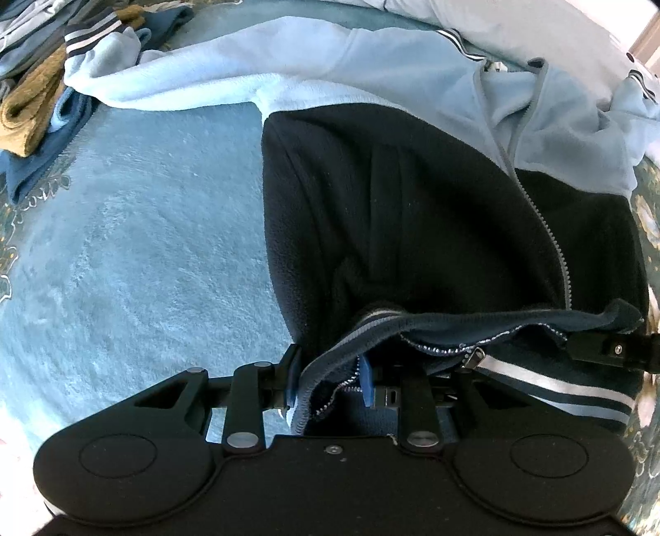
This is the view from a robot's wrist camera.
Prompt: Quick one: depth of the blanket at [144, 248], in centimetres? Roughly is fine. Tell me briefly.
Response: Looking through the camera, the blanket at [144, 248] is about 19 cm away.

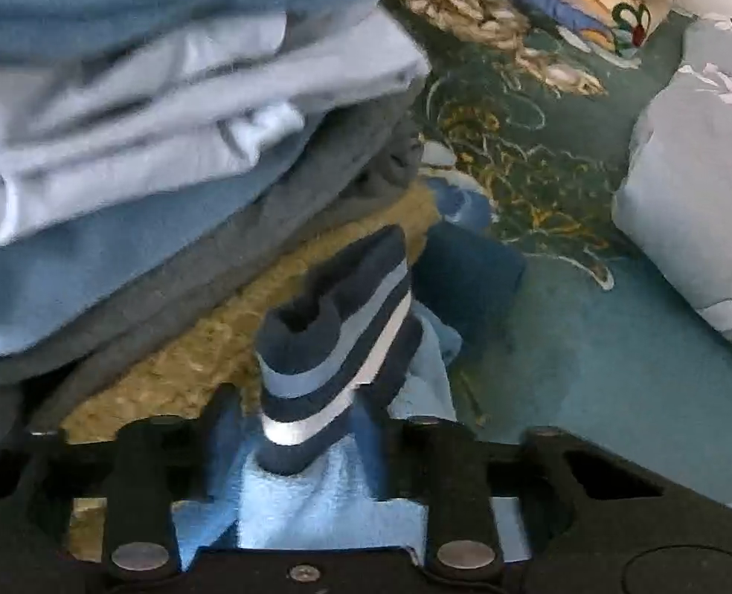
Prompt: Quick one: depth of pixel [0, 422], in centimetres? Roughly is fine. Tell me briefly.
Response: Looking through the camera, pixel [0, 422] is about 15 cm away.

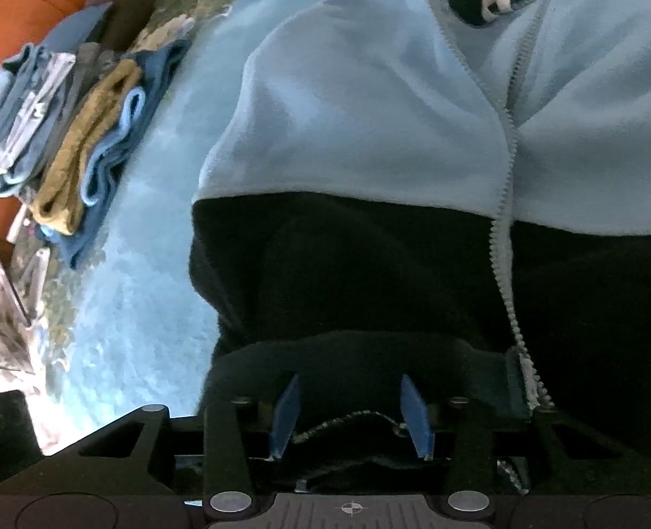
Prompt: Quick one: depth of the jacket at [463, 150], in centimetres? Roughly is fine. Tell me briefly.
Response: Looking through the camera, the jacket at [463, 150] is about 20 cm away.

